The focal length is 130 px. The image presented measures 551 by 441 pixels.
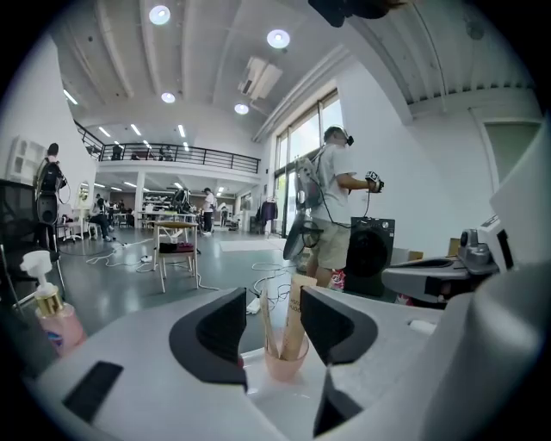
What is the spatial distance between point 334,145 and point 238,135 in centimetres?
565.8

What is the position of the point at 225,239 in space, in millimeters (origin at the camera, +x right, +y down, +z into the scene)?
(-1403, 538, 3604)

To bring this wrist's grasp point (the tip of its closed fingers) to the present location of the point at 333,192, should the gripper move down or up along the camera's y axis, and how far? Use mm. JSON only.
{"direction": "up", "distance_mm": 264}

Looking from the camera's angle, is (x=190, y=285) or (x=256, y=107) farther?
(x=256, y=107)

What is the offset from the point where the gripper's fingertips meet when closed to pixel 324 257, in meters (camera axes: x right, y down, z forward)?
(0.364, 0.217, 0.814)

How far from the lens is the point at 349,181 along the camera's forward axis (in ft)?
2.686

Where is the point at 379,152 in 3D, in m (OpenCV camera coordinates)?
(1.665, -1.092, 1.600)

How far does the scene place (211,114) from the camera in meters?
4.352

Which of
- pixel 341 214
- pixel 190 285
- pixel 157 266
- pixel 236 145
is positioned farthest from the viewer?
pixel 236 145

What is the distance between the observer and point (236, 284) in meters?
1.337

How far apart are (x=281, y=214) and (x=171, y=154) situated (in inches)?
205.49

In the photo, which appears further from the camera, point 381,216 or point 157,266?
point 381,216

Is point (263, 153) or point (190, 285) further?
point (263, 153)

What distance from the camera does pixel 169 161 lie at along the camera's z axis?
3.910 meters

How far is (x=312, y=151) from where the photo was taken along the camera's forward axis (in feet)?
10.492

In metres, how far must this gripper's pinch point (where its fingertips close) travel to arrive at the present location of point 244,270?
1.792

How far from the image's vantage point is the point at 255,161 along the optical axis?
18.400 feet

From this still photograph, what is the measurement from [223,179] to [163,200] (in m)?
2.572

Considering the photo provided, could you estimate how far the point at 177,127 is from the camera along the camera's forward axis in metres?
4.134

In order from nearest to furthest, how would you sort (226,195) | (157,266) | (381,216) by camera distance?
(157,266)
(381,216)
(226,195)

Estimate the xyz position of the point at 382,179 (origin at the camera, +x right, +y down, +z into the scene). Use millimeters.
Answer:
(1659, -642, 1611)

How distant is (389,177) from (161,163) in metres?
6.633

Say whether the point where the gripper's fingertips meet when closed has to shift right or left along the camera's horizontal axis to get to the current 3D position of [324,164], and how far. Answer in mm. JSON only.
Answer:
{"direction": "right", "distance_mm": 368}

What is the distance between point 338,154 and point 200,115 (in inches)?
250.98

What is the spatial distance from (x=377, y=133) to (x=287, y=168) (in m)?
2.954

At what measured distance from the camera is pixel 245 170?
5.482m

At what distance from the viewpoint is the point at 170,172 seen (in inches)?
158.77
